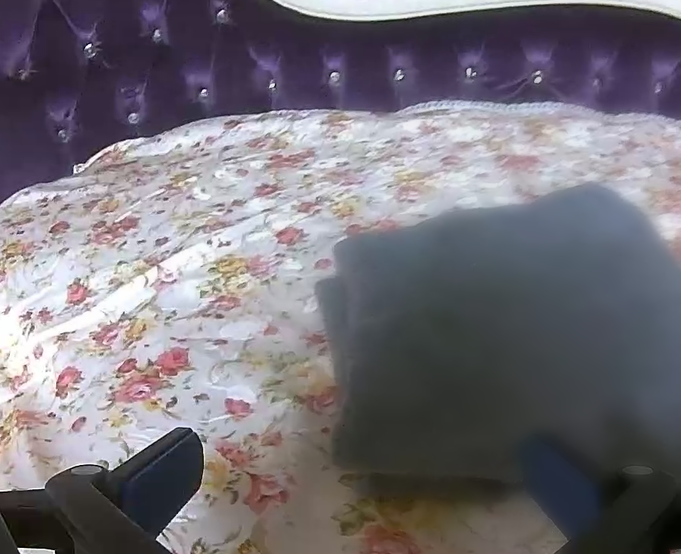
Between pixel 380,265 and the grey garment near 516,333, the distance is 9.7 cm.
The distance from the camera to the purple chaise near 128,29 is 69.5 cm.
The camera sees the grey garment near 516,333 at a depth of 24.5 cm.
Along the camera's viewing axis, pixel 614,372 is 21.7 cm out.
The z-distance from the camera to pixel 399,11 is 71.9 cm.
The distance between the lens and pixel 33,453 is 26.3 cm.
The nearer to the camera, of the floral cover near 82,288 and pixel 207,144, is the floral cover near 82,288.
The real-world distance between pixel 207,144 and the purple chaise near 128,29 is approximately 23.0 cm.
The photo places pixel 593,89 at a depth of 68.6 cm.
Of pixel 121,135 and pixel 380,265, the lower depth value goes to pixel 380,265.
